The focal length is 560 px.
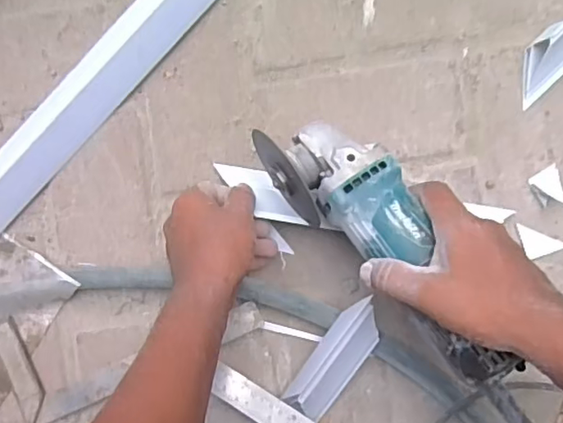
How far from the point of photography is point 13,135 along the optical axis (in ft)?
1.75

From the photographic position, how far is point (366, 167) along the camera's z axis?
1.491ft

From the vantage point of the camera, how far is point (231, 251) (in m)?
0.43

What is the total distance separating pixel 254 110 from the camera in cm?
55.8

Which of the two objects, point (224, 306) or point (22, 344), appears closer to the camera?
point (224, 306)

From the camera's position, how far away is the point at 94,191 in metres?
0.54

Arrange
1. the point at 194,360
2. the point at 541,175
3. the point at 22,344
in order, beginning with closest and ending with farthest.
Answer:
the point at 194,360
the point at 22,344
the point at 541,175

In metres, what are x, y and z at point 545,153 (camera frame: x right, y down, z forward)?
(0.242, -0.051, 0.579)

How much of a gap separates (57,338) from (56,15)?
31.9cm

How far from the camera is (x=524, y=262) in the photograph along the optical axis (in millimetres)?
401

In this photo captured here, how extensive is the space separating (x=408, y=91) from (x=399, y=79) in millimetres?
15

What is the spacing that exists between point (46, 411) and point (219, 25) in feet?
1.36

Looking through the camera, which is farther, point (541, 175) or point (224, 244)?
point (541, 175)

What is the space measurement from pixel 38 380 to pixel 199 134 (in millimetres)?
291

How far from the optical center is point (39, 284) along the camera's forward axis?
0.51 meters

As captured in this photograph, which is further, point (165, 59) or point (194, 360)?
point (165, 59)

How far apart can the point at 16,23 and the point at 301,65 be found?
28.6 centimetres

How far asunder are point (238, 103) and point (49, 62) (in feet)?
0.62

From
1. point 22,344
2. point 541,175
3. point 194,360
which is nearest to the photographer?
point 194,360

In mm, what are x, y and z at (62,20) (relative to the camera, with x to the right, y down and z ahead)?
(-217, -186, 539)

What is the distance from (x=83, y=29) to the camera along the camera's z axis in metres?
0.54

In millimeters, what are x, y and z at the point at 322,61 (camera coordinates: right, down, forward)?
(34, -144, 570)

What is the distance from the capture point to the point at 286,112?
0.56 meters
